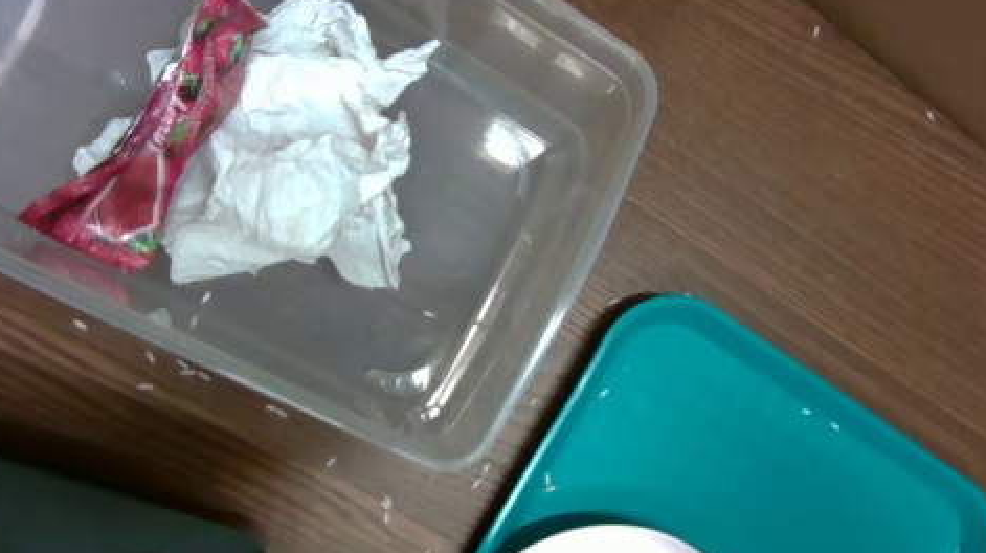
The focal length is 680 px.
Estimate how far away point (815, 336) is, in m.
0.414
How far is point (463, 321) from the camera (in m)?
0.362
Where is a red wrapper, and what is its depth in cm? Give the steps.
Pixel: (101, 214)
Opposite edges: (76, 248), (262, 21)
Apparent size = √((262 − 76)² + (248 − 21)²) = 293 px
Real size ≈ 12.8 cm
Depth = focal length × real size ÷ apparent size = 680 × 12.8 ÷ 293 = 29.7 cm
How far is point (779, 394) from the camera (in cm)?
40.6
